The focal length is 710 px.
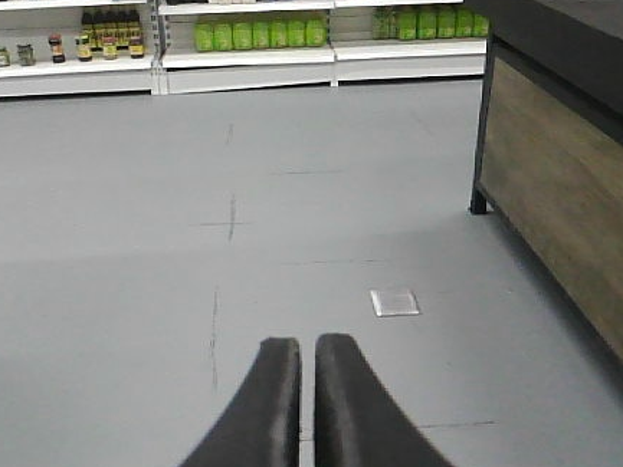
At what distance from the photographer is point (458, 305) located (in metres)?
1.878

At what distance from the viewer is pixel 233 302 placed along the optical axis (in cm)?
191.4

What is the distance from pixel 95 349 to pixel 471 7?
1.408 m

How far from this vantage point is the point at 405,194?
2507mm

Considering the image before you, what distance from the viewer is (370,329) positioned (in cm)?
178.5

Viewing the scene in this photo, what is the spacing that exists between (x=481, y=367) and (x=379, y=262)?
1.741 ft

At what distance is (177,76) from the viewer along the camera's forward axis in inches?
145.50

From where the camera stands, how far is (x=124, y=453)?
4.710 ft

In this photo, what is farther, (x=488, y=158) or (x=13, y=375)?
(x=488, y=158)

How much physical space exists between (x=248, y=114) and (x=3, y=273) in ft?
5.226

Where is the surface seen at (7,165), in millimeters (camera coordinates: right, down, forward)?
(-1220, -273, 2855)

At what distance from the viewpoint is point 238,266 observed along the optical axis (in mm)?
2085

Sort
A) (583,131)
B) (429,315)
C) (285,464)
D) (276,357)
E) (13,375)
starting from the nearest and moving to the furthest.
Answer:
(285,464) → (276,357) → (583,131) → (13,375) → (429,315)

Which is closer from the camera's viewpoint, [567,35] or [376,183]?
[567,35]

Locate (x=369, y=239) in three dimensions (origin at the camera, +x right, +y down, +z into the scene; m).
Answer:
(0.177, 0.018, 2.219)

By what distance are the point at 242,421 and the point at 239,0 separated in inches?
148.18

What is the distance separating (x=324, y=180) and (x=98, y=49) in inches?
70.26

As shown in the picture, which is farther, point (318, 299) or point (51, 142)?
point (51, 142)

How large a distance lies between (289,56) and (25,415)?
261.9 centimetres

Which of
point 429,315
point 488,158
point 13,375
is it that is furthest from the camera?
point 488,158

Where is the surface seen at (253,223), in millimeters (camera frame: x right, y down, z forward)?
(-191, -33, 2342)

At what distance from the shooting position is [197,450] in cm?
8.3

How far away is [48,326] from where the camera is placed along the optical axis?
1.835 metres
